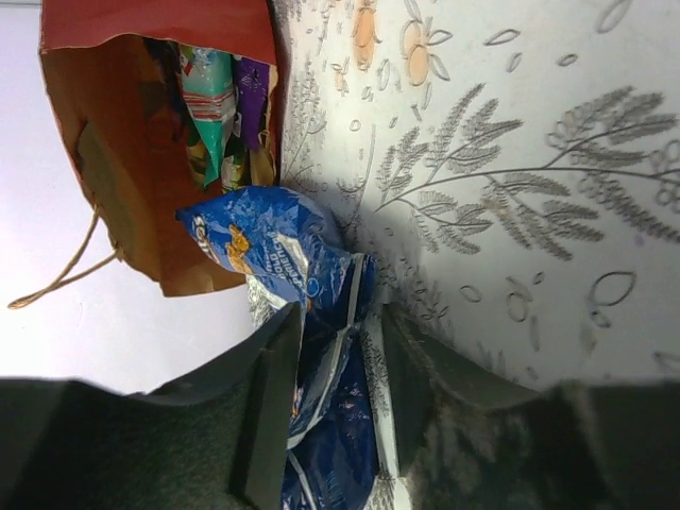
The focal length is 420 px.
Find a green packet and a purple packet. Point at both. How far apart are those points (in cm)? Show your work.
Green packet: at (208, 95), depth ≈ 30.6 cm
Purple packet: at (251, 73), depth ≈ 29.4 cm
Offset across the image ≈ 3.6 cm
Depth offset = 30.6 - 29.4 = 1.2 cm
Total distance = √(offset across the image² + depth offset²) = √(3.6² + 1.2²) = 3.8 cm
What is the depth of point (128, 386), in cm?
81.3
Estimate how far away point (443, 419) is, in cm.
6.2
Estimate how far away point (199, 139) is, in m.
0.406
